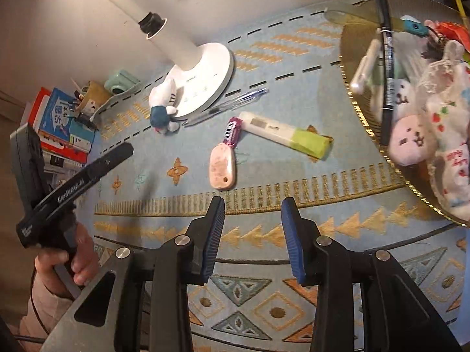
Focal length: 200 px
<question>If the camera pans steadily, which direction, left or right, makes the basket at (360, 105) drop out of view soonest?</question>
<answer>Left</answer>
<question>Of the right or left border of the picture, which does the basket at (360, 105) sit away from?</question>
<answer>Left</answer>
